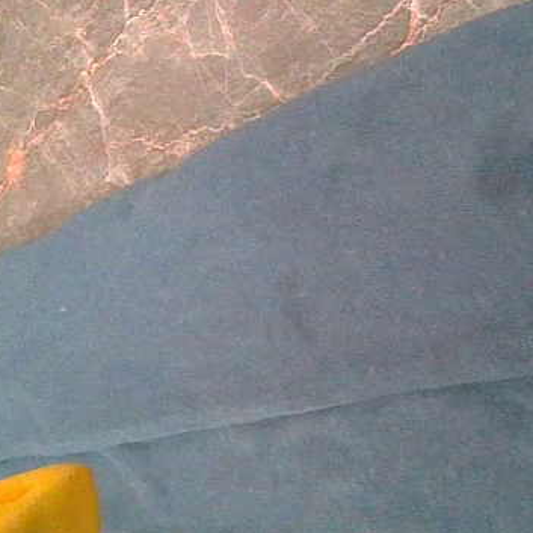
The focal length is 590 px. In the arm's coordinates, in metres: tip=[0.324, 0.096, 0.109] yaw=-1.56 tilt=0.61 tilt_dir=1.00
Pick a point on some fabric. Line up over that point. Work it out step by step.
Fabric: at (338, 354)
Where the gripper would land: (494, 353)
Offset right in the image: about -0.051 m
Offset up in the image: about -0.007 m
Image right, in the arm's axes = (cos(yaw), sin(yaw)) = (cos(-1.56), sin(-1.56)) = (0.011, -1.000)
Image up, in the arm's axes = (-sin(yaw), cos(yaw)) = (1.000, 0.011)
Move = offset right * image right + offset up * image up = -0.051 * (0.011, -1.000) + (-0.007) * (1.000, 0.011) = (-0.008, 0.051) m
Goal = tip + move = (0.324, 0.096) + (-0.008, 0.051) = (0.316, 0.147) m
Distance to move = sqrt((-0.008)^2 + 0.051^2) = 0.052 m
Already lined up (within 0.02 m)? 0.052 >= 0.02, so no
